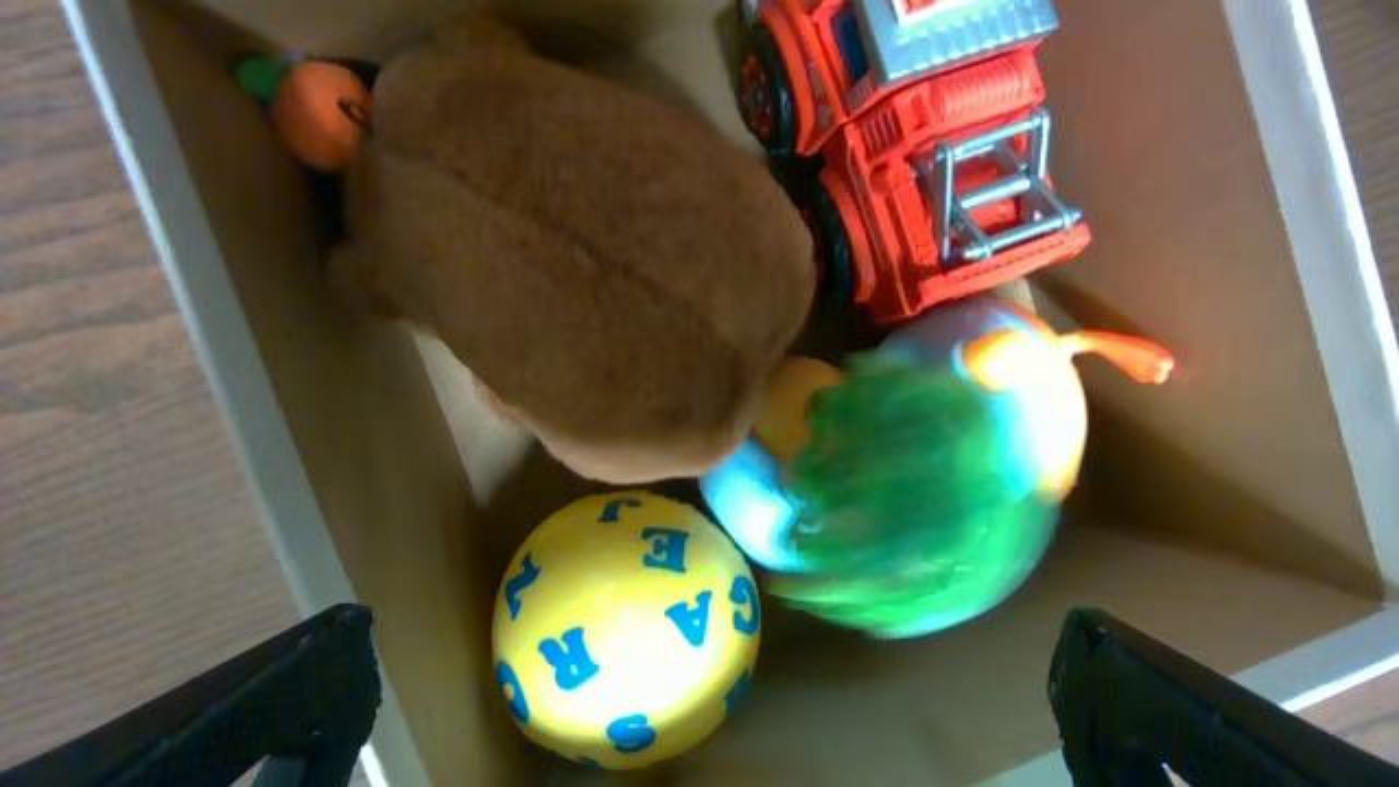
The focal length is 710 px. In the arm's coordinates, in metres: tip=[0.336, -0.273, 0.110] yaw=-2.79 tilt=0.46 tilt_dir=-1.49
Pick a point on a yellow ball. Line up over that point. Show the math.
Yellow ball: at (628, 619)
Going straight down, the gripper lands at: (666, 546)
Gap right in the picture ≈ -0.008 m
Gap up in the picture ≈ -0.013 m
Picture right, in the arm's axes = (cos(yaw), sin(yaw)) = (cos(-2.79), sin(-2.79)) = (-0.939, -0.344)
Picture up, in the arm's axes = (-sin(yaw), cos(yaw)) = (0.344, -0.939)
Move = gap right · picture right + gap up · picture up = -0.008 · (-0.939, -0.344) + (-0.013) · (0.344, -0.939) = (0.003, 0.015) m
New position = tip + move = (0.336, -0.273) + (0.003, 0.015) = (0.339, -0.258) m
Distance to move = √(0.003² + 0.015²) = 0.015 m
Already lined up (within 0.02 m)? 0.015 < 0.02, so yes
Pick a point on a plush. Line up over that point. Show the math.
Plush: at (580, 239)
Going straight down, the gripper lands at: (666, 546)
Gap right in the picture ≈ -0.018 m
Gap up in the picture ≈ 0.060 m
Picture right, in the arm's axes = (cos(yaw), sin(yaw)) = (cos(-2.79), sin(-2.79)) = (-0.939, -0.344)
Picture up, in the arm's axes = (-sin(yaw), cos(yaw)) = (0.344, -0.939)
Move = gap right · picture right + gap up · picture up = -0.018 · (-0.939, -0.344) + 0.060 · (0.344, -0.939) = (0.038, -0.050) m
New position = tip + move = (0.336, -0.273) + (0.038, -0.050) = (0.374, -0.323) m
Distance to move = √(0.038² + (-0.050)²) = 0.063 m
Already lined up (within 0.02 m)? 0.063 ≥ 0.02, so no
